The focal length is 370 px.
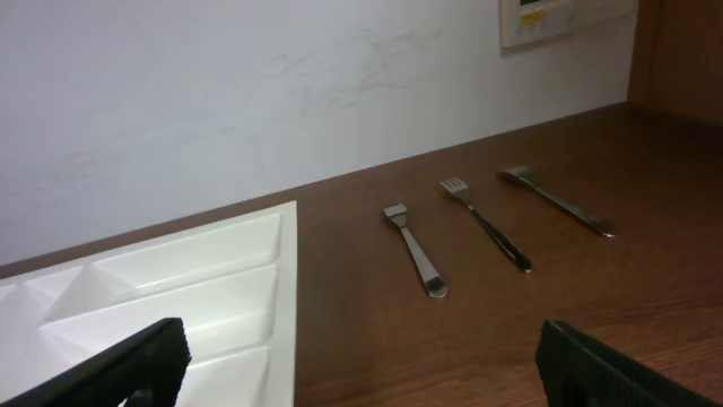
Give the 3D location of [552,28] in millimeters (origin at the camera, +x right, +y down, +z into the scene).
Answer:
(314, -279, 586)

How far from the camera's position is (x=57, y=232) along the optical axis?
0.606m

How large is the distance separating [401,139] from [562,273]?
0.361m

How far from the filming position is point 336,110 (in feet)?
1.940

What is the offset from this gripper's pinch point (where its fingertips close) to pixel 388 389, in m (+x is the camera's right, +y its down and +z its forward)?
(0.022, 0.104, 0.175)

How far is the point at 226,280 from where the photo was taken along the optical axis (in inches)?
14.19

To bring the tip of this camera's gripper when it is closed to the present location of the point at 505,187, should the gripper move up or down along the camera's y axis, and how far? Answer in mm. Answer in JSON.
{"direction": "up", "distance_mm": 55}

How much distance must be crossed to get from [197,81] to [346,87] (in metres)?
0.224

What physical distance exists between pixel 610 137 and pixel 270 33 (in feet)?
1.727

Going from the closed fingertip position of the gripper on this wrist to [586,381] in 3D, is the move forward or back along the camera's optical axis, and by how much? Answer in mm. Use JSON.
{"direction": "back", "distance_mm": 20}

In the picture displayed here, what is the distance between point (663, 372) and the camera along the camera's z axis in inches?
9.35

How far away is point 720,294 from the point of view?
0.279 metres

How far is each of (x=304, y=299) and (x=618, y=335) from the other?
10.64 inches

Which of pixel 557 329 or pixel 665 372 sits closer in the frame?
pixel 557 329

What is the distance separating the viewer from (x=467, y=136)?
644mm

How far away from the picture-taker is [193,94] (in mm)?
549

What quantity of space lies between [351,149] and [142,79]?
1.082ft

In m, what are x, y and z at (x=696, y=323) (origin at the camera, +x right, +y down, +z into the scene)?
(0.244, 0.088, 0.262)

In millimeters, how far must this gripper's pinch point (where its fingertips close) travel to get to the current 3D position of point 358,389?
209

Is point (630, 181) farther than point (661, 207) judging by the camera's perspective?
Yes

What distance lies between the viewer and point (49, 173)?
1.856ft

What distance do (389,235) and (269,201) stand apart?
0.818ft

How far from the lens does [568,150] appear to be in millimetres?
536

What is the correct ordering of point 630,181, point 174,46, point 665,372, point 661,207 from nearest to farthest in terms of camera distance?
point 665,372
point 661,207
point 630,181
point 174,46

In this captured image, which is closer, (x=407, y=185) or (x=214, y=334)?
(x=214, y=334)

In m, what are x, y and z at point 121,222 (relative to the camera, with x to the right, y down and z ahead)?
(-0.401, 0.034, 0.616)

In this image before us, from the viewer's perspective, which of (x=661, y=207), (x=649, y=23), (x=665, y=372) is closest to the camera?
(x=665, y=372)
